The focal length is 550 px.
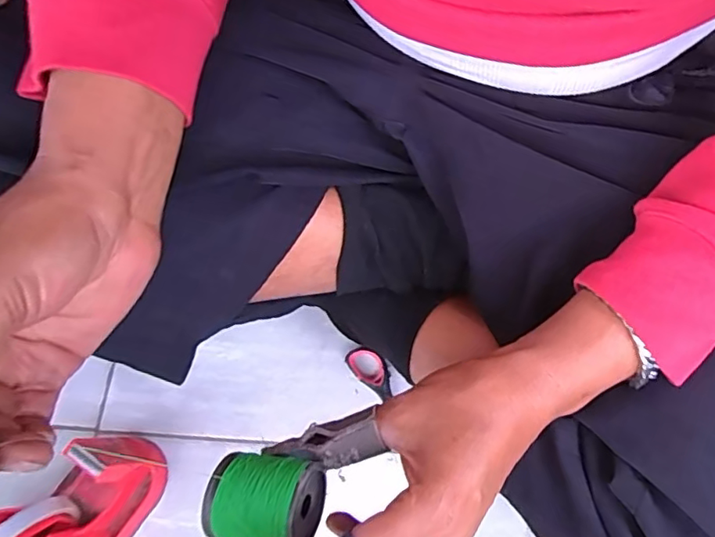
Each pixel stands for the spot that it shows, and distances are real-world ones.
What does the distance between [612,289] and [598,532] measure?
0.15m

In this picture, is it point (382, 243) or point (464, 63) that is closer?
point (464, 63)

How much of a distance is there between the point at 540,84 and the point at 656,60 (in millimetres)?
79

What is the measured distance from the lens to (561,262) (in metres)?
0.35

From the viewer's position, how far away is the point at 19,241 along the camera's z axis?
25.7cm

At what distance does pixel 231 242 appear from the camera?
1.262ft

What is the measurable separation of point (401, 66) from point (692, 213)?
22.0cm

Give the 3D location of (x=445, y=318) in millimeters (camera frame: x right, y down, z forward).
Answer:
(68, 38, 407)

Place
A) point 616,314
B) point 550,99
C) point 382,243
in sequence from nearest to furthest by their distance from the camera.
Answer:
point 616,314 < point 550,99 < point 382,243

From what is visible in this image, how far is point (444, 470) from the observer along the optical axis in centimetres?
26.4

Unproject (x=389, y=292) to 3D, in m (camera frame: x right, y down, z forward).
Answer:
(0.027, 0.019, 0.430)

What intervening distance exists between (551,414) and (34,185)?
0.28m

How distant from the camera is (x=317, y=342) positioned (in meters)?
0.51

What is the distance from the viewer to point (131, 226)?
0.30 metres

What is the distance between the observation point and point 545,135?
0.36m

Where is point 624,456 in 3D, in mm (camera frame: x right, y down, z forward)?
(159, 112, 303)

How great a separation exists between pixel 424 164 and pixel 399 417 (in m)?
0.18

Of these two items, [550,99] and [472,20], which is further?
[550,99]

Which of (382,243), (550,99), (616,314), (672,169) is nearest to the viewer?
(616,314)

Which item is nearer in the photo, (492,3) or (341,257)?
(492,3)

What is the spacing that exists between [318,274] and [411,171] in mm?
110

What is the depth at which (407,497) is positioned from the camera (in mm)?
261

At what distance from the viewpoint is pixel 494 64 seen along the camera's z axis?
0.34 metres
